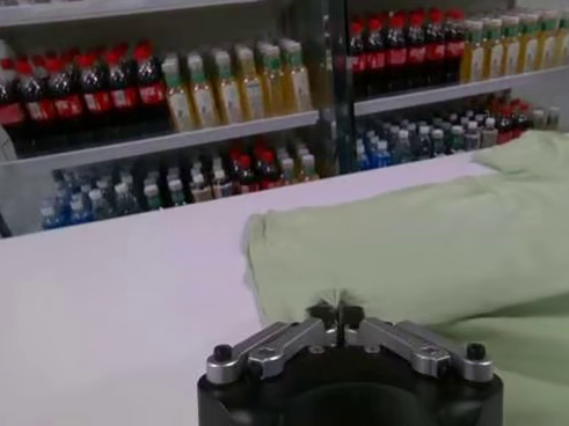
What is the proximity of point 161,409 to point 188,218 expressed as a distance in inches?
10.18

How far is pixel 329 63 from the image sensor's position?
1.055m

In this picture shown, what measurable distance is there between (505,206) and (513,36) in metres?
1.159

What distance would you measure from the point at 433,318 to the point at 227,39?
1296 mm

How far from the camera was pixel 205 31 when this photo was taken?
131.2 cm

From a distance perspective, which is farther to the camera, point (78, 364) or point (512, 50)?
point (512, 50)

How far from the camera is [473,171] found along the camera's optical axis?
1.625 feet

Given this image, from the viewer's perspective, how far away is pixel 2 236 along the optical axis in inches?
42.13

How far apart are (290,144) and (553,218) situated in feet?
3.606

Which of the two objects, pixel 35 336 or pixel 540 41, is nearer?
pixel 35 336

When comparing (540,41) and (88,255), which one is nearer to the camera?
(88,255)

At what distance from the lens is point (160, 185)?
1263mm

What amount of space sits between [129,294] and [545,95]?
1702mm

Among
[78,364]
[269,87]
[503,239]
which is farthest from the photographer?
[269,87]

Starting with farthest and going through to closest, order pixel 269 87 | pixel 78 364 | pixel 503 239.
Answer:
pixel 269 87 → pixel 503 239 → pixel 78 364

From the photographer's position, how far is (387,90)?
1.246 m

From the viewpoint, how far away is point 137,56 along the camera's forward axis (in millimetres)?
1062

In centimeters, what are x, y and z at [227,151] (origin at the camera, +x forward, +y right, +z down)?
(134.6, -19.4, -21.5)

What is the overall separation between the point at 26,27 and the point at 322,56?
2.990 ft

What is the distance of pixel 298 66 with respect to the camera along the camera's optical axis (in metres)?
1.154

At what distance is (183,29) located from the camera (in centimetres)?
129.4

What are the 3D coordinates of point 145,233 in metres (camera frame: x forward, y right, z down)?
(0.453, -0.160, 0.024)

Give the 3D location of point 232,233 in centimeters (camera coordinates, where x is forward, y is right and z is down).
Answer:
(43.0, -5.7, 2.3)
